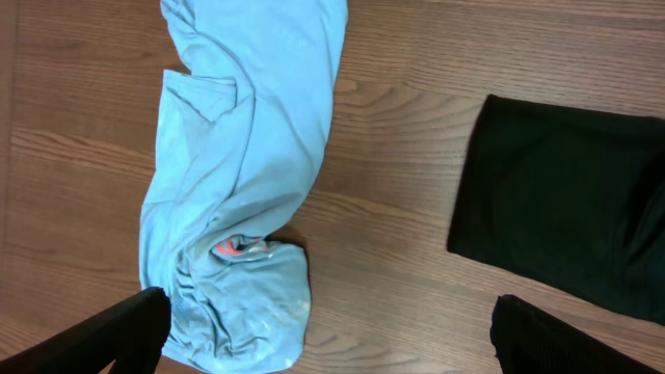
The camera depth at pixel (27, 134) is 459 mm.
The 3D distance between pixel (627, 218) and pixel (243, 132) comes to 380 mm.
Looking through the camera, pixel (627, 218) is about 297 mm away.
The z-distance from the camera to pixel (153, 111) is 414 mm.
